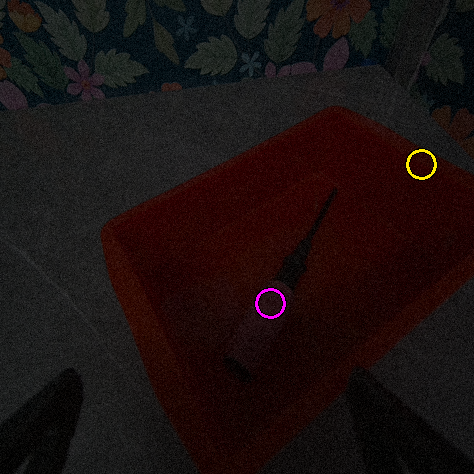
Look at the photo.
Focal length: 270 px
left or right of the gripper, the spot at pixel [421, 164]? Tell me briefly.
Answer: Confirmed: right.
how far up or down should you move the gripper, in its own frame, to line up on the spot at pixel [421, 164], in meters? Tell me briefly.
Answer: 0.05 m up in the wrist view.
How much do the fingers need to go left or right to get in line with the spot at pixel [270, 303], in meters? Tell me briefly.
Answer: Estimate: 0.04 m to the right.
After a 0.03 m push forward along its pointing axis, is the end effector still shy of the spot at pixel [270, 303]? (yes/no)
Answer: Yes.
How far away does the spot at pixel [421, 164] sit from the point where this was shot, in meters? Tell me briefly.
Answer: Maybe 0.16 m.
